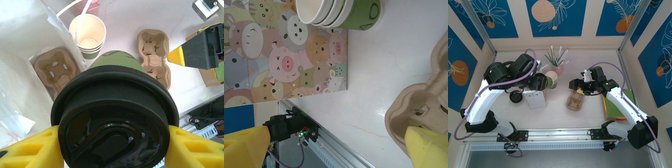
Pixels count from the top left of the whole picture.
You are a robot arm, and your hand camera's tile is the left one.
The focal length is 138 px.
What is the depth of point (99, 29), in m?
0.361
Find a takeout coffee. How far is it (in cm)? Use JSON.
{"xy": [115, 115], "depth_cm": 7.6}
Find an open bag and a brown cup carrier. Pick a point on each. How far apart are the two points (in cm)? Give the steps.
Open bag: at (21, 42), depth ≈ 28.2 cm
Brown cup carrier: at (56, 70), depth ≈ 43.4 cm
Offset across the image ≈ 4.5 cm
Depth offset = 43.4 − 28.2 = 15.2 cm
Distance = √(offset across the image² + depth offset²) = √(4.5² + 15.2²) = 15.9 cm
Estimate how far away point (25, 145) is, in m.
0.071
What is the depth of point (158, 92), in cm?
8.2
